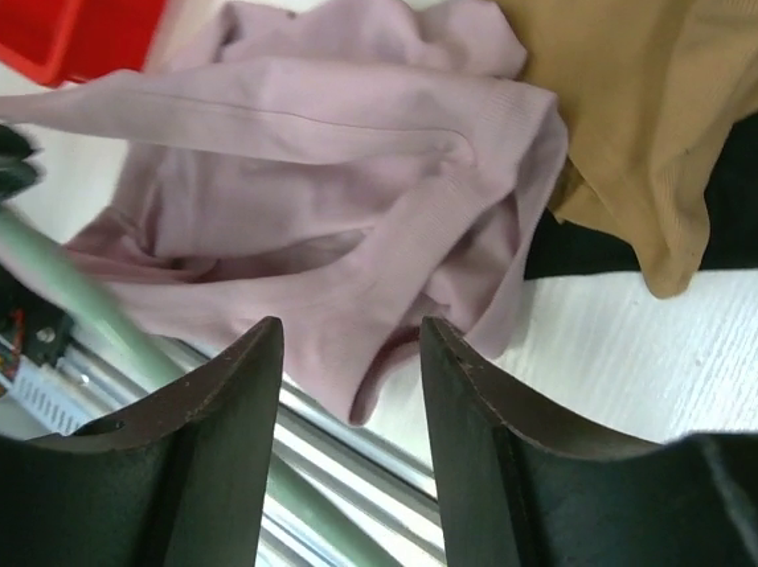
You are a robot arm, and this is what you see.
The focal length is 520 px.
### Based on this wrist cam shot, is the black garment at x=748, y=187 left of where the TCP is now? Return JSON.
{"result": false}

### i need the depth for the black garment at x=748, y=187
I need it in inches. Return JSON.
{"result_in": 8.7}

